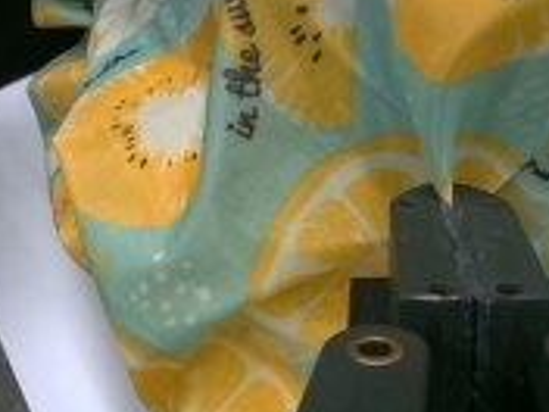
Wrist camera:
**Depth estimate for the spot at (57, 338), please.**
253 mm

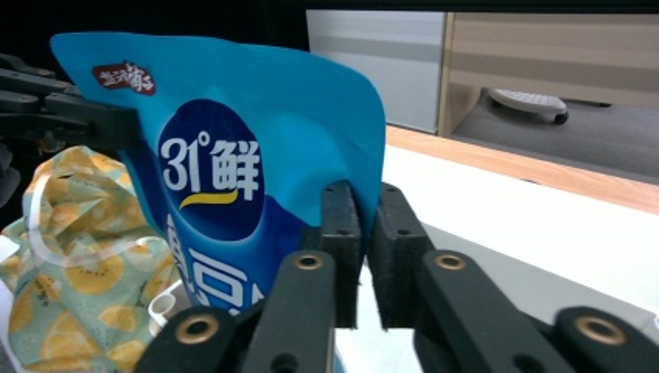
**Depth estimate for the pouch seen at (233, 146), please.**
149 mm

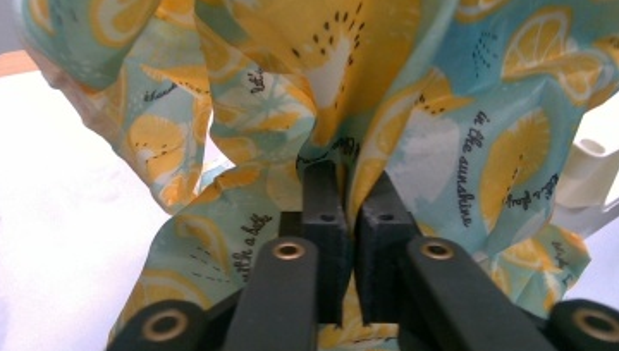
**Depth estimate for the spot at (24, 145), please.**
317 mm

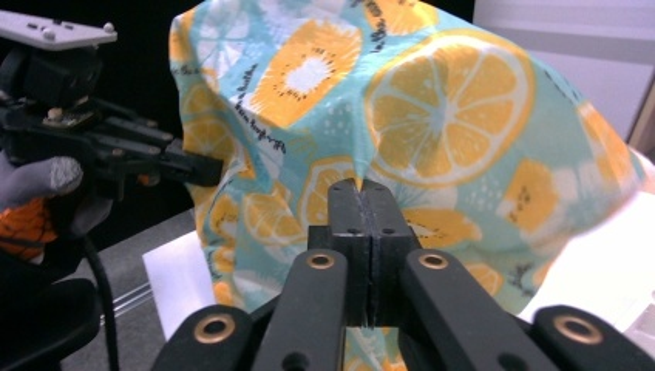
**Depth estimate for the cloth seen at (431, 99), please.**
119 mm

